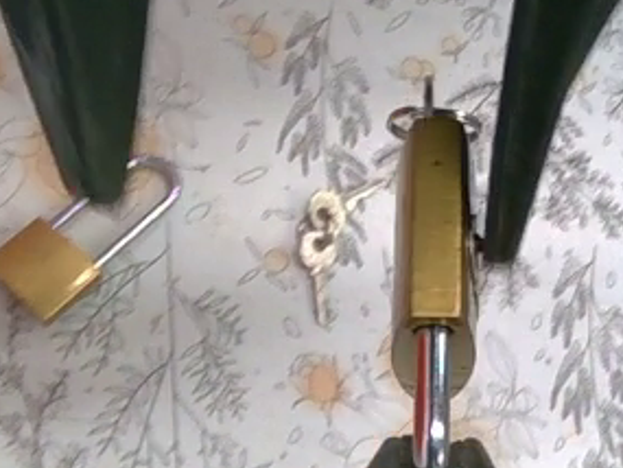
Q1. Give me the range from the camera to the brass padlock at (436, 228). Measure in centimeters.
A1. 12.9 centimeters

Q2. What's the camera depth reading for the spot at (357, 346)? Measure in centimeters.
A2. 34.5 centimeters

Q3. Measure how far the spot at (593, 29) and the brass padlock at (436, 228) are from each other. Measure in centimeters.
A3. 3.3 centimeters

Q4. Which is the more distant of the spot at (468, 272) and the spot at (99, 272)?
A4. The spot at (99, 272)

Q5. Where along the depth axis is the spot at (331, 138), counting from the camera? Measure in centimeters.
A5. 37.3 centimeters

Q6. Depth-wise, the spot at (84, 180) or the spot at (593, 29): which comes first?
A6. The spot at (593, 29)

Q7. In this picture, how far from the camera is the spot at (584, 399)? Measure in centimeters.
A7. 34.4 centimeters

